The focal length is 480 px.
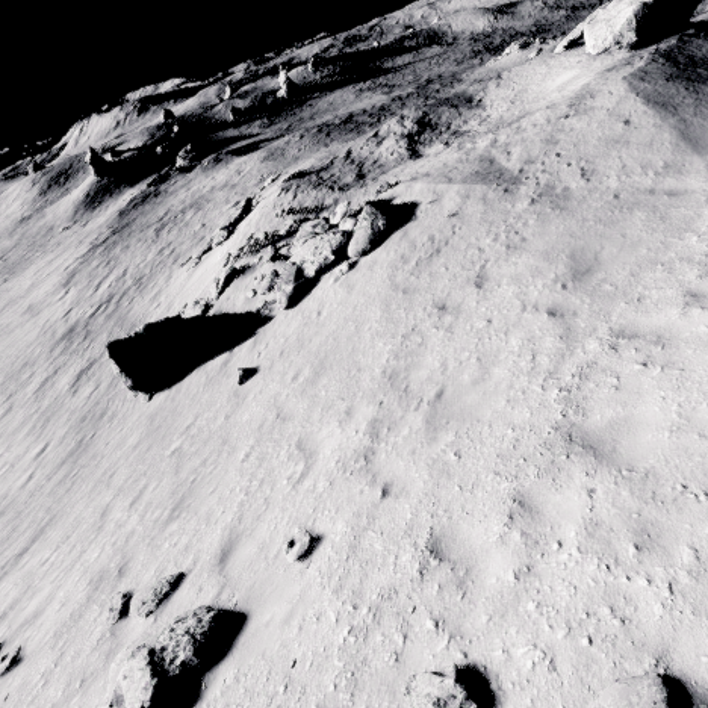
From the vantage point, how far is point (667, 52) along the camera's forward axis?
13.7 m

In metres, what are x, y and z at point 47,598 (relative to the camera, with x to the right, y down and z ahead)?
(-6.32, 4.97, 10.52)

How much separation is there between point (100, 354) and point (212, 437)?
15363 millimetres

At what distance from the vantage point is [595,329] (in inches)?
303

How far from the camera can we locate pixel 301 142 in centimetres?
4376

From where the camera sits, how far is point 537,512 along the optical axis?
5.62m

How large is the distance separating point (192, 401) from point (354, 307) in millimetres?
5870

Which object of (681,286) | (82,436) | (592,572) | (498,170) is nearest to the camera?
(592,572)

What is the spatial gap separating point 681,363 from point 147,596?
29.0 ft

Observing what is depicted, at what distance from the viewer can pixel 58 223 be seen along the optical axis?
59320 mm

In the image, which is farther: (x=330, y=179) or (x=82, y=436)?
(x=330, y=179)

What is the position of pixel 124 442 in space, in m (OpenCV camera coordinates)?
(-7.11, 2.67, 15.34)

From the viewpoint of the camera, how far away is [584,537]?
5.06 m

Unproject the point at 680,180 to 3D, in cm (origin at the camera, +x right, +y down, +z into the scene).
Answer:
(675, -361, 973)

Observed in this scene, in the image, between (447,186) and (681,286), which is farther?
(447,186)

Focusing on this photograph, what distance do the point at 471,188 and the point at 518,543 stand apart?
10.9m

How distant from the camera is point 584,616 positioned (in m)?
4.50

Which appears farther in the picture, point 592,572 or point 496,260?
point 496,260

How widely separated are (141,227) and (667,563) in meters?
47.5

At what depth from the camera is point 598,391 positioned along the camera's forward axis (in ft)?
21.5

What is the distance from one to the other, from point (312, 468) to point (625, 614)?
5.42 meters

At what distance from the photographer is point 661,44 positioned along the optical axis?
1504 centimetres

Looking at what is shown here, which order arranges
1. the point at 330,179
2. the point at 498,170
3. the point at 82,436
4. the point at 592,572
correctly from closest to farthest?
the point at 592,572 < the point at 498,170 < the point at 82,436 < the point at 330,179
